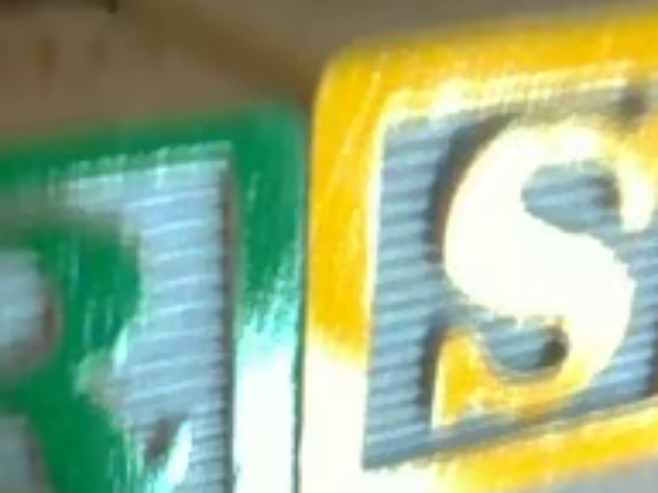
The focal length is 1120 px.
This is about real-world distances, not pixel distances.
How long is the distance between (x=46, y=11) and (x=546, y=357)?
0.041 meters

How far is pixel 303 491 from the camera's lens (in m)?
0.067

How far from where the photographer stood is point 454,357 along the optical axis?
6.8cm

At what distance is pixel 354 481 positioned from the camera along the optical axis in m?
0.068

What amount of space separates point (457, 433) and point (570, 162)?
17 millimetres

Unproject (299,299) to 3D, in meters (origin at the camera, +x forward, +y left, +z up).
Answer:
(0.061, 0.002, -0.003)

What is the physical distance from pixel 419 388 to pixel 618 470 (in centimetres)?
6.7

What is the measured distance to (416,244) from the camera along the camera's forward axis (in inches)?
2.52

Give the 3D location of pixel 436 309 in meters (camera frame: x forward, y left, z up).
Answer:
(0.066, -0.006, -0.004)

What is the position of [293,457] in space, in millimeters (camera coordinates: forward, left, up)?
(65, 2, -12)

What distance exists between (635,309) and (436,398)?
0.014 meters

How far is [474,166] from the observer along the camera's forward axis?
64mm

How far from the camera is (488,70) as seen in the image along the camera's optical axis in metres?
0.062

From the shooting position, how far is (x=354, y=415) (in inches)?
2.61

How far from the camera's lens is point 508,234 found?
6.7cm

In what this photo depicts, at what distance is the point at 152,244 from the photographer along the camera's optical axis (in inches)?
2.19

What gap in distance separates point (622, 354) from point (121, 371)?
34 mm
